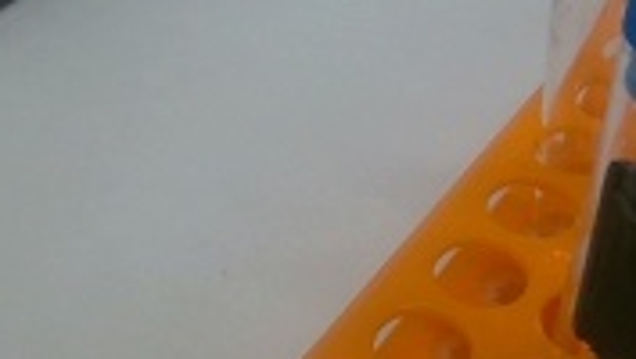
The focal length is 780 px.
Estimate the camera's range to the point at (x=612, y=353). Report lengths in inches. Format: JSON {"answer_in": 3.5}
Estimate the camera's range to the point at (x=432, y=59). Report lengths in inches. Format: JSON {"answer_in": 12.2}
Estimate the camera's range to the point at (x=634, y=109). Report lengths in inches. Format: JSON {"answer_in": 4.4}
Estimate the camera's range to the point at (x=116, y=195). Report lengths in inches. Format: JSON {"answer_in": 10.5}
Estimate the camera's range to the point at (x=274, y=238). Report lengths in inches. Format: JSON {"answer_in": 9.7}
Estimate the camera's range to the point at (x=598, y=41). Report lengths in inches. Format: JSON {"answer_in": 6.5}
